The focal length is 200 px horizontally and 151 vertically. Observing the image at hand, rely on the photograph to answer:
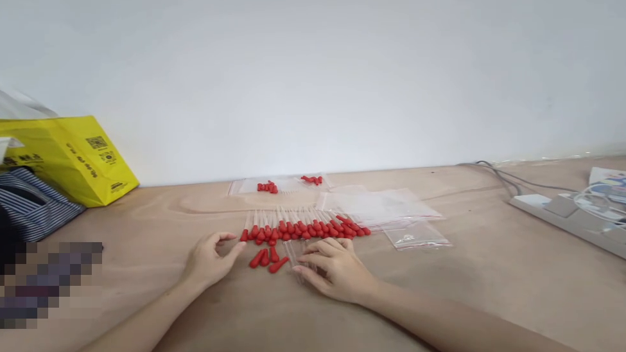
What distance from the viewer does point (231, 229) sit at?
1.350 ft

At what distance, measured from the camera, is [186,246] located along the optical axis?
37.1 centimetres

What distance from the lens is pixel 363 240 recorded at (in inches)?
15.63

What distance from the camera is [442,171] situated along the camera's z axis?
72.1 centimetres

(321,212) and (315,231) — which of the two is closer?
(315,231)

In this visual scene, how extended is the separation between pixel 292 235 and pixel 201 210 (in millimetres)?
262

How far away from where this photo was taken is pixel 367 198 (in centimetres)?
52.9

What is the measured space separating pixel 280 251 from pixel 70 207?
1.811 feet

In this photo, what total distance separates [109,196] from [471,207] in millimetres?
929

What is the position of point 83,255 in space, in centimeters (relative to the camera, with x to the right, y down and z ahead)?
(-41.9, 19.3, 33.1)

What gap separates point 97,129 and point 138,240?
1.365 feet

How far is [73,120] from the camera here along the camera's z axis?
1.484 ft

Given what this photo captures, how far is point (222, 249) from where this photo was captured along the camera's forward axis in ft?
1.207

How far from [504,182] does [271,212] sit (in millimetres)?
700

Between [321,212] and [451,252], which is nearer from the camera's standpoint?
[451,252]

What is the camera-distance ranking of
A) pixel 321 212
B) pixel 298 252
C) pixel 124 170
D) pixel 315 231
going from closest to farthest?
pixel 298 252 → pixel 315 231 → pixel 321 212 → pixel 124 170

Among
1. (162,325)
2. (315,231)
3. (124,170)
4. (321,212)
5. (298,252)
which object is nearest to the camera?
(162,325)

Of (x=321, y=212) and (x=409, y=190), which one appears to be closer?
(x=321, y=212)

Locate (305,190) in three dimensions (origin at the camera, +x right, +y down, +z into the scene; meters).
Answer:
(-0.024, 0.054, 0.573)

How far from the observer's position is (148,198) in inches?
21.07

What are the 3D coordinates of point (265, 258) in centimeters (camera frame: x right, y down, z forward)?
(-8.2, 18.7, 33.4)

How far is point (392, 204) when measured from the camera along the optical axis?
0.503 metres

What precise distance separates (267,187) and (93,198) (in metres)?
0.447
